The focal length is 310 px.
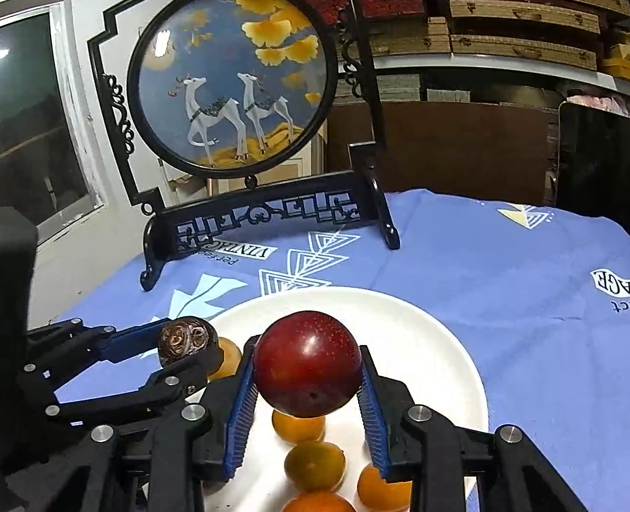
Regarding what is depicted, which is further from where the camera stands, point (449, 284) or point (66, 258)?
point (66, 258)

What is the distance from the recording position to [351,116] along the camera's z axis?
3.568 ft

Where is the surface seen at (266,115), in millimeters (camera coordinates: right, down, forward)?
(-65, -195, 398)

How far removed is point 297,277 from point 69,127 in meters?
1.321

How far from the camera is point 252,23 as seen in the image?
1.081 feet

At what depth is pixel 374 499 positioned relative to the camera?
131 millimetres

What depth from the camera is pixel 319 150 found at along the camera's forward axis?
1.161 m

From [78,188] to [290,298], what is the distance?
1325 mm

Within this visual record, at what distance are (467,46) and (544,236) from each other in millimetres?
785

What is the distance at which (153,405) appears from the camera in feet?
0.356

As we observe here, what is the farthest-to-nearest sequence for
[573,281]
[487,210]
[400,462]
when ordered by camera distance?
[487,210]
[573,281]
[400,462]

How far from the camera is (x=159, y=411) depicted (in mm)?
109

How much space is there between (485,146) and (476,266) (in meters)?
0.765

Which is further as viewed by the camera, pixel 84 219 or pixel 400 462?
pixel 84 219

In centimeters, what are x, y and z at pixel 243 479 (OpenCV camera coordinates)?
(-4.9, 15.2, 17.0)

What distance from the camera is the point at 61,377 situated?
112 mm

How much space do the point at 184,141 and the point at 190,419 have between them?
0.430m

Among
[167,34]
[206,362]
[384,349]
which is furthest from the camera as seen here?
[167,34]

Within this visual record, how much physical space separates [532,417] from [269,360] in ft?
0.693

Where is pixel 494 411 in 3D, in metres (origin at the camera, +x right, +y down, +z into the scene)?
(0.137, 0.114, 0.185)

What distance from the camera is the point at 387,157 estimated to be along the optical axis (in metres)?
1.096

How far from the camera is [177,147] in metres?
0.410

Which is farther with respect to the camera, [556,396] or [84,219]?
[84,219]
